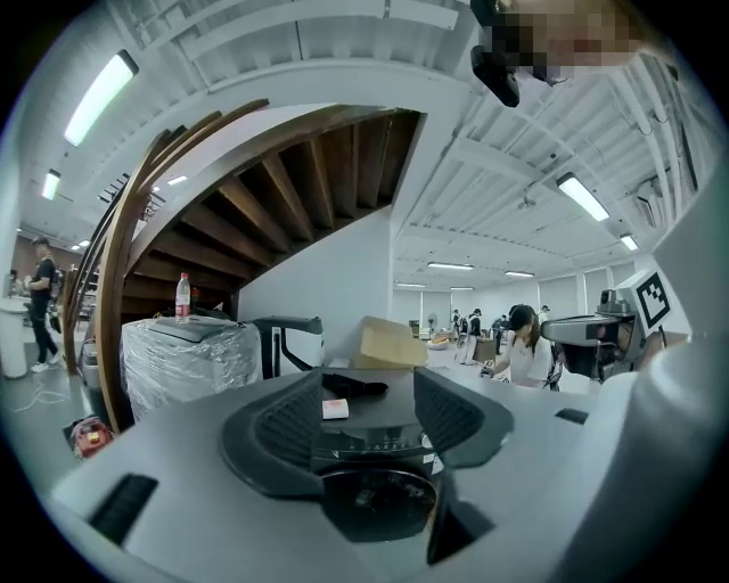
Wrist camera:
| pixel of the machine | (370, 409) |
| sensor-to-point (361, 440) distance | 16.5 in |
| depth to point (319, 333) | 57.4 in |
